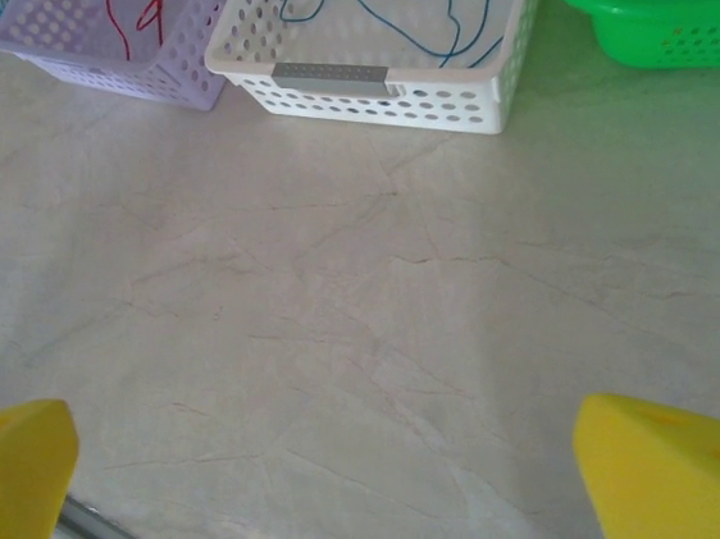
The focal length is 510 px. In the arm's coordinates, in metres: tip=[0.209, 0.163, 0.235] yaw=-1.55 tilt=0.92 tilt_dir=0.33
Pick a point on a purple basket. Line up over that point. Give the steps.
Purple basket: pixel (104, 71)
Where the gripper would land: (471, 437)
Error right in the picture ≈ -0.253 m
Error up in the picture ≈ 0.287 m
Picture right, in the arm's axes = (cos(yaw), sin(yaw)) = (cos(-1.55), sin(-1.55)) = (0.021, -1.000)
Picture up, in the arm's axes = (-sin(yaw), cos(yaw)) = (1.000, 0.021)
Move = error right × picture right + error up × picture up = -0.253 × (0.021, -1.000) + 0.287 × (1.000, 0.021) = (0.282, 0.259) m
Goal = tip + move = (0.209, 0.163) + (0.282, 0.259) = (0.491, 0.422) m
Distance to move = √(0.282² + 0.259²) = 0.383 m
Already lined up (within 0.02 m)? 0.383 ≥ 0.02, so no
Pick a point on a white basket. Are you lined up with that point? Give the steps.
White basket: pixel (359, 104)
Where the gripper would land: (471, 437)
Error right in the picture ≈ -0.044 m
Error up in the picture ≈ 0.214 m
Picture right, in the arm's axes = (cos(yaw), sin(yaw)) = (cos(-1.55), sin(-1.55)) = (0.021, -1.000)
Picture up, in the arm's axes = (-sin(yaw), cos(yaw)) = (1.000, 0.021)
Move = error right × picture right + error up × picture up = -0.044 × (0.021, -1.000) + 0.214 × (1.000, 0.021) = (0.213, 0.048) m
Goal = tip + move = (0.209, 0.163) + (0.213, 0.048) = (0.422, 0.211) m
Distance to move = √(0.213² + 0.048²) = 0.218 m
Lined up (within 0.02 m)? 0.218 ≥ 0.02, so no
